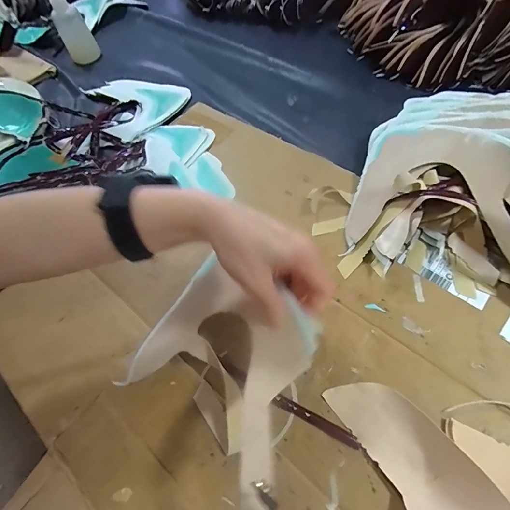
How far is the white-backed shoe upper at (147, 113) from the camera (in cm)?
59.9
